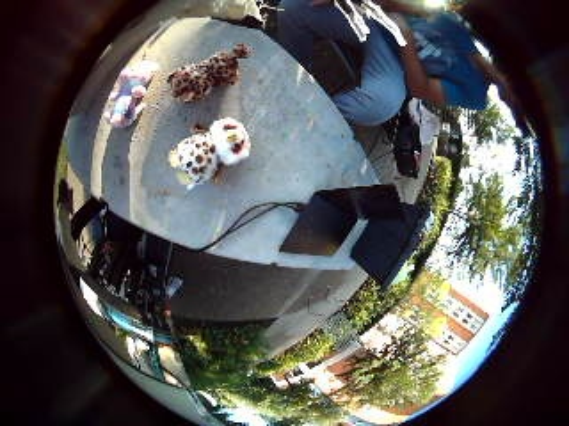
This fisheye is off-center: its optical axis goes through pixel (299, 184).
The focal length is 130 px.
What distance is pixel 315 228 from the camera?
49.2 cm

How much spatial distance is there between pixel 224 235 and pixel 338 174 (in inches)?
16.47

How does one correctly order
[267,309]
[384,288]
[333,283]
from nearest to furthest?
[384,288]
[267,309]
[333,283]

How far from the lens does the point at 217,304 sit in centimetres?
104.0

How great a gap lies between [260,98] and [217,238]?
0.370 m

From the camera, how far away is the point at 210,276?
0.912 metres

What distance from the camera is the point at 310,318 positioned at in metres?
2.492

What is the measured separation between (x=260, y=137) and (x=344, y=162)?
31.3 cm

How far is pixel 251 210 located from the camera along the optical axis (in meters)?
0.344

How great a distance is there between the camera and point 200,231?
300 mm

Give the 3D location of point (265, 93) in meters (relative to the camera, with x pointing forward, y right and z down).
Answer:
(0.263, -0.074, -0.246)

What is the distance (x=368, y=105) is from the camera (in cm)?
34.7

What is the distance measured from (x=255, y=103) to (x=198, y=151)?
17.6 cm

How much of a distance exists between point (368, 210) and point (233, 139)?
47.7cm

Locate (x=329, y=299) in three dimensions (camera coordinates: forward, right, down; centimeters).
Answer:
(245.2, 72.5, 224.9)

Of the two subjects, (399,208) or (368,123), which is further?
(368,123)

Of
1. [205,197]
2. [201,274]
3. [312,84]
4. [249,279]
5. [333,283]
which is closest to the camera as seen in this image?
[205,197]

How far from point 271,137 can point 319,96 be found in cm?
19.9

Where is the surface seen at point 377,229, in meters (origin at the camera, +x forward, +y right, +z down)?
(0.676, 0.458, 0.187)

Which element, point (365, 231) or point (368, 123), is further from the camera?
point (365, 231)

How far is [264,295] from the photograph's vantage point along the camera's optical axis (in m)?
1.324

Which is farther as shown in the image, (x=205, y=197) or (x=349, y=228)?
(x=349, y=228)

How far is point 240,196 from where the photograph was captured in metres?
0.324
